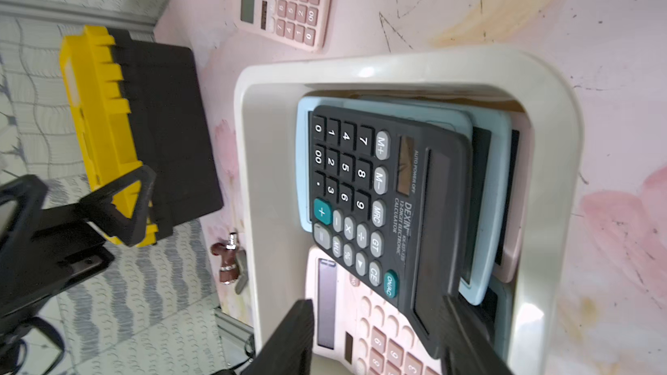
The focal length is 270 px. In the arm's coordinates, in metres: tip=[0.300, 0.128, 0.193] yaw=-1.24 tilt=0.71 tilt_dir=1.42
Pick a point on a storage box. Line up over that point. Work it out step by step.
Storage box: at (407, 65)
Going straight down, the gripper lands at: (443, 245)
Offset right in the picture ≈ -0.009 m
Offset up in the picture ≈ 0.082 m
Picture right, in the arm's axes = (cos(yaw), sin(yaw)) = (cos(-1.24), sin(-1.24)) = (0.325, -0.946)
Picture up, in the arm's axes = (-sin(yaw), cos(yaw)) = (0.946, 0.325)
Move = offset right · picture right + offset up · picture up = -0.009 · (0.325, -0.946) + 0.082 · (0.946, 0.325) = (0.075, 0.035) m
Goal = tip + move = (0.300, 0.128) + (0.075, 0.035) = (0.375, 0.163) m
Distance to move = √(0.075² + 0.035²) = 0.083 m
Already lined up (within 0.02 m)? 0.083 ≥ 0.02, so no
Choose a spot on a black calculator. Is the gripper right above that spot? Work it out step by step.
Black calculator: at (366, 189)
Going straight down, the gripper lands at: (443, 245)
Offset right in the picture ≈ -0.063 m
Offset up in the picture ≈ 0.014 m
Picture right, in the arm's axes = (cos(yaw), sin(yaw)) = (cos(-1.24), sin(-1.24)) = (0.325, -0.946)
Picture up, in the arm's axes = (-sin(yaw), cos(yaw)) = (0.946, 0.325)
Move = offset right · picture right + offset up · picture up = -0.063 · (0.325, -0.946) + 0.014 · (0.946, 0.325) = (-0.007, 0.064) m
Goal = tip + move = (0.300, 0.128) + (-0.007, 0.064) = (0.293, 0.192) m
Distance to move = √((-0.007)² + 0.064²) = 0.064 m
Lined up (within 0.02 m)? 0.064 ≥ 0.02, so no
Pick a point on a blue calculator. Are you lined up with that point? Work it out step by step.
Blue calculator: at (500, 196)
Going straight down, the gripper lands at: (443, 245)
Offset right in the picture ≈ 0.018 m
Offset up in the picture ≈ 0.019 m
Picture right, in the arm's axes = (cos(yaw), sin(yaw)) = (cos(-1.24), sin(-1.24)) = (0.325, -0.946)
Picture up, in the arm's axes = (-sin(yaw), cos(yaw)) = (0.946, 0.325)
Move = offset right · picture right + offset up · picture up = 0.018 · (0.325, -0.946) + 0.019 · (0.946, 0.325) = (0.024, -0.011) m
Goal = tip + move = (0.300, 0.128) + (0.024, -0.011) = (0.324, 0.117) m
Distance to move = √(0.024² + (-0.011)²) = 0.026 m
Lined up (within 0.02 m)? 0.026 ≥ 0.02, so no
